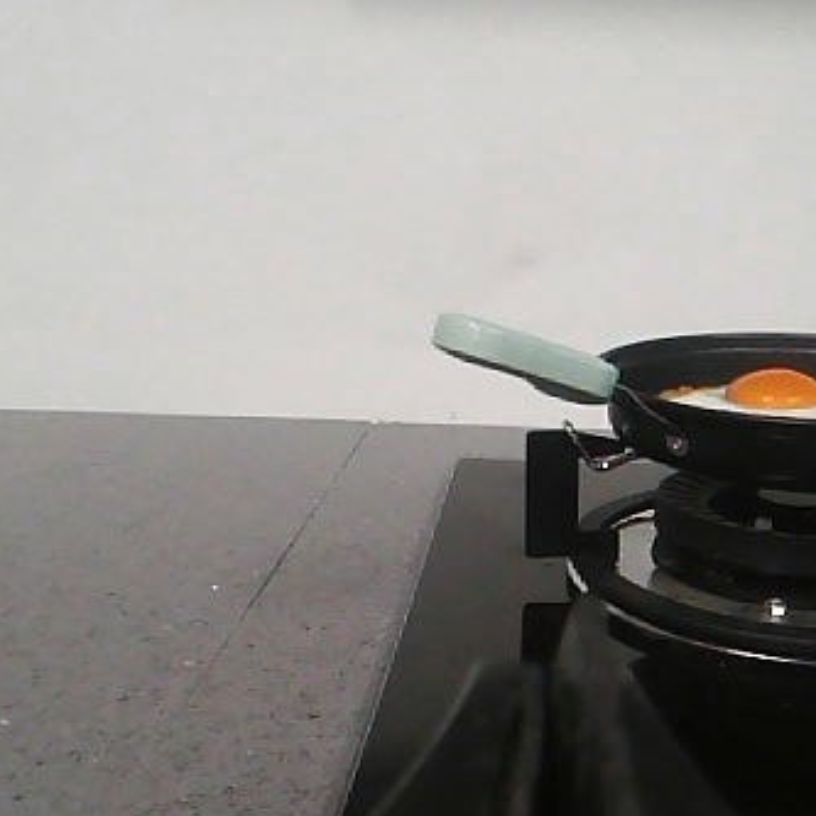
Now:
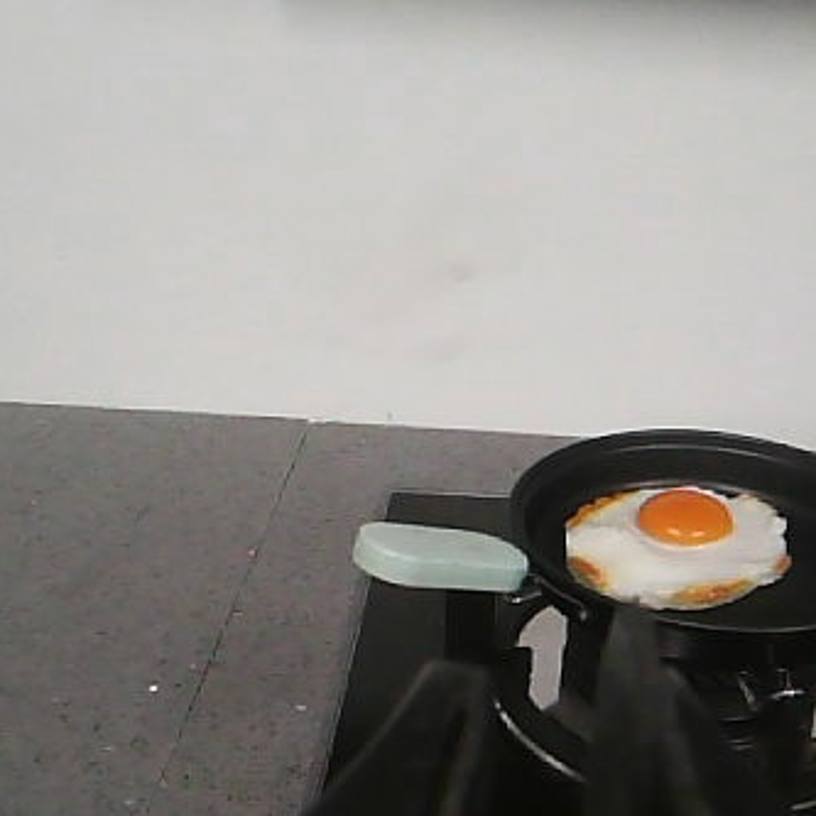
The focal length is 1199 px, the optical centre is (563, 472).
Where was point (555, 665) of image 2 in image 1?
[645, 555]
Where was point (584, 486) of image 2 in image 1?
[669, 377]
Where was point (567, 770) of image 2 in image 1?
[666, 630]
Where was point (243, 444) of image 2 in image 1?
[305, 435]
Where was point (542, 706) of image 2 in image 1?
[635, 581]
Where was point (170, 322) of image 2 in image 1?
[233, 321]
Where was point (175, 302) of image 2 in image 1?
[238, 300]
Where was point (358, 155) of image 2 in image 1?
[421, 141]
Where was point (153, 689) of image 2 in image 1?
[214, 588]
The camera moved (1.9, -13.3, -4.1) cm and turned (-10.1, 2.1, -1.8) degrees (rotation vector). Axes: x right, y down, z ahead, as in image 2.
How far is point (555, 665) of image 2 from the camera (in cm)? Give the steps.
Same point in image 1: (645, 555)
Lens distortion: small
Without the rotation = (645, 555) rotated by (10.1, -2.1, 1.8) degrees = (602, 345)
Parallax in y = 345 - 665 = -320 px
Pixels from centre = 345 - 472 = -127 px
Depth = (focal length * move down - pixels from centre * move ahead) / parallax = (1199 * (-13.3) - (-127) * (-4.1)) / (-320) = (-15946.7 - 520.7) / (-320) = -16467.4 / (-320) = 51.5 cm
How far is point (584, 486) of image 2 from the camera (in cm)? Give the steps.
Same point in image 1: (669, 377)
Lens distortion: small
Without the rotation = (669, 377) rotated by (10.1, -2.1, 1.8) degrees = (634, 162)
Parallax in y = 162 - 486 = -324 px
Pixels from centre = 162 - 472 = -310 px
Depth = (focal length * move down - pixels from centre * move ahead) / parallax = (1199 * (-13.3) - (-310) * (-4.1)) / (-324) = (-15946.7 - 1271) / (-324) = -17217.7 / (-324) = 53.1 cm
